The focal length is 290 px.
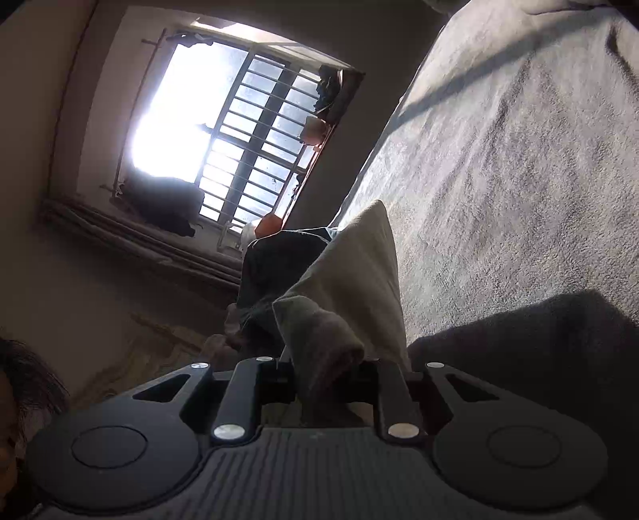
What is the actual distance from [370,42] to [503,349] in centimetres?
168.7

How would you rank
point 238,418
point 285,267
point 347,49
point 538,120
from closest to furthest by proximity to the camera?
point 238,418, point 538,120, point 285,267, point 347,49

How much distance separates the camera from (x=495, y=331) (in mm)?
215

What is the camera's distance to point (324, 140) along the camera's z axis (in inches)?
70.10

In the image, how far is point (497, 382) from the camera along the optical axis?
0.619 feet

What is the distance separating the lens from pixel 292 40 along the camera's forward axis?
4.163 feet

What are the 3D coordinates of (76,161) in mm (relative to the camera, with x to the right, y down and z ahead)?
(-1835, -870, 1601)

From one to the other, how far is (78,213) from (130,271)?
26.99 inches

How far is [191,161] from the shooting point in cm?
232.7

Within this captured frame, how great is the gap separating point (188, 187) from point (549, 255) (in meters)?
2.46

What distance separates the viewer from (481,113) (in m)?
0.34

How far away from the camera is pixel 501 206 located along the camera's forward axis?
0.844ft

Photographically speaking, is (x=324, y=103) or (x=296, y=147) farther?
(x=296, y=147)

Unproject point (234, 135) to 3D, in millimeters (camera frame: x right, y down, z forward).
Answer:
(-691, -1161, 2237)

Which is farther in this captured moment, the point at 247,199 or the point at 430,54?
the point at 247,199

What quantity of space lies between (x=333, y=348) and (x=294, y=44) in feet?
6.12

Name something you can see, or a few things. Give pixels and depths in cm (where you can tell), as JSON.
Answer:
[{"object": "barred window", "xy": [240, 132]}, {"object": "cream garment", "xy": [352, 272]}, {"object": "bed", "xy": [499, 160], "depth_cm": 27.8}]

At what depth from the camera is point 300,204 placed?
1811 mm
